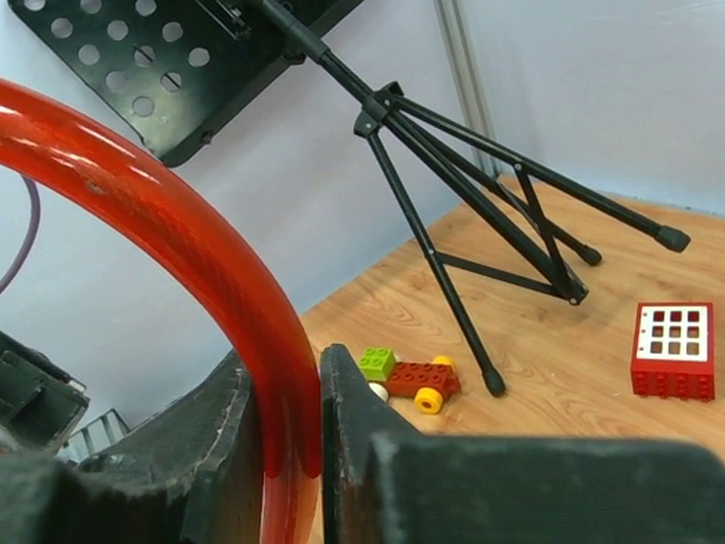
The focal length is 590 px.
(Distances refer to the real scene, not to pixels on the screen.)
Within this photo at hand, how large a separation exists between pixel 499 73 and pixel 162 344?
2.118 ft

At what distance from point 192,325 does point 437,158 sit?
432 mm

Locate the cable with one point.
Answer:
(83,170)

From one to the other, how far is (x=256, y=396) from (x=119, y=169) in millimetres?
47

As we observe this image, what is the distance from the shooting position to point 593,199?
549mm

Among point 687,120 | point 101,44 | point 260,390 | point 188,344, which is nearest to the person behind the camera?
point 260,390

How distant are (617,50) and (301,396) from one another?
77.3 centimetres

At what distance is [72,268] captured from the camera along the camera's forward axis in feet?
2.390

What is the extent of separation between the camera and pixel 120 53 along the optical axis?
63.8 cm

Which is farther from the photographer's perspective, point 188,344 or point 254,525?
point 188,344

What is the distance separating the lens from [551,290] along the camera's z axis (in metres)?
0.636

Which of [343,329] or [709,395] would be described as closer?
[709,395]

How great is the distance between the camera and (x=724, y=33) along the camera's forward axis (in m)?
0.642

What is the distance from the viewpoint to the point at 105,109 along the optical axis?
0.701m

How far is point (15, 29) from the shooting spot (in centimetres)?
63.1

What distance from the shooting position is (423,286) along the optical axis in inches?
32.08

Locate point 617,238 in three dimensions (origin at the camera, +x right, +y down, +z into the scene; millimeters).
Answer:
(316, -42, 761)

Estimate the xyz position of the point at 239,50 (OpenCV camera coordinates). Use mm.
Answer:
(-140, -252, 666)
